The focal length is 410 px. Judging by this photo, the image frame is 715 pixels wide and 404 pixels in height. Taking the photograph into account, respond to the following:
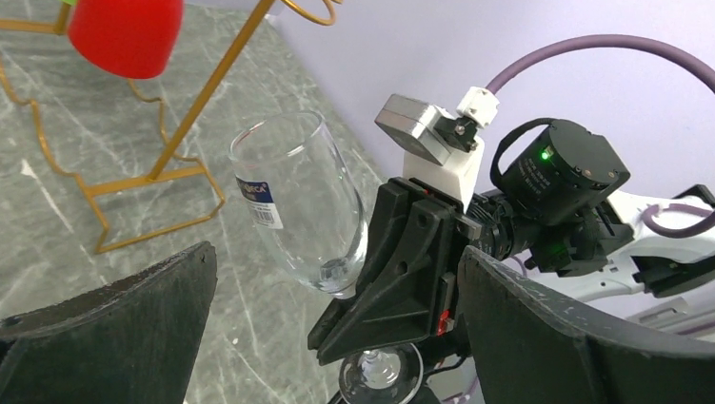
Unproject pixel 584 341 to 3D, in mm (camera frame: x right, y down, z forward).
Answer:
(38, 24, 69)

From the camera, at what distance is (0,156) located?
42.9 centimetres

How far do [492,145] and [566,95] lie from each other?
0.16 metres

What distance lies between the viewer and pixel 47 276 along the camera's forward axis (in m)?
0.40

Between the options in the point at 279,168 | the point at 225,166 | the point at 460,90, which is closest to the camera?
the point at 279,168

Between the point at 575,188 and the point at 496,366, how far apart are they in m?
0.20

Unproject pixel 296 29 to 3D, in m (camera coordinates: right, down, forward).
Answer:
(-0.145, -0.409, 0.971)

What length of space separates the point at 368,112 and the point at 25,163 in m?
0.66

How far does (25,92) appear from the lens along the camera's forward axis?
0.48 m

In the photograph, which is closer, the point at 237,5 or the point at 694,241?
the point at 694,241

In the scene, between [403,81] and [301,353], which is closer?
[301,353]

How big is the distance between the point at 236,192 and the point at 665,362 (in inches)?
23.81

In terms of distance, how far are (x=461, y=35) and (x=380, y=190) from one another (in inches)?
24.59

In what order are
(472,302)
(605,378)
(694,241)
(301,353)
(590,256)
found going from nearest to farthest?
(605,378), (472,302), (590,256), (694,241), (301,353)

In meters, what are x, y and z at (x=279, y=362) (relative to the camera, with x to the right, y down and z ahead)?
(-0.098, 0.201, 0.510)

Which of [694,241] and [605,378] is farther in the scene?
[694,241]

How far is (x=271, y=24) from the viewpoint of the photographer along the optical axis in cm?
98.8

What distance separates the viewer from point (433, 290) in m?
0.27

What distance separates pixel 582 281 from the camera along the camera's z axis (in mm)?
533

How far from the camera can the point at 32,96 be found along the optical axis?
488mm

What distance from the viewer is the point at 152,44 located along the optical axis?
35.2cm

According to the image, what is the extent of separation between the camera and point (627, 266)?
50.2 cm

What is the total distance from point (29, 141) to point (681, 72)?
0.91m
